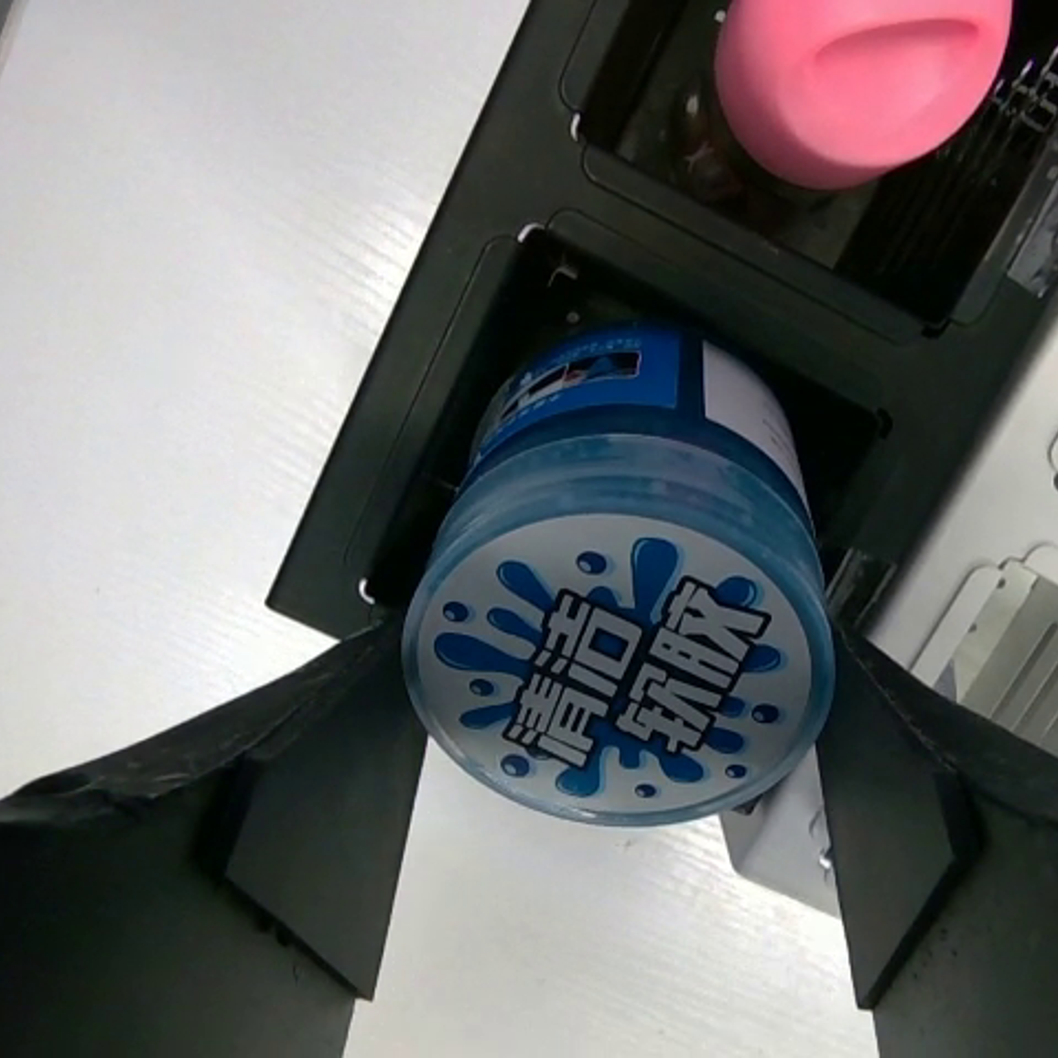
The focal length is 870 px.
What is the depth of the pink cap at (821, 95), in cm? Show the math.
Physical size ≈ 4.1 cm
Edges: (717, 95), (986, 95)
Size in the image = 986 - 717 = 269 px
Distance from the camera = focal length * physical size / size in the image = 870 * 4.1 / 269 = 13.3 cm
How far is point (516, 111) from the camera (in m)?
0.147
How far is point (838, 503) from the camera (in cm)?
16.8
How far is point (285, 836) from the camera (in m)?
0.088
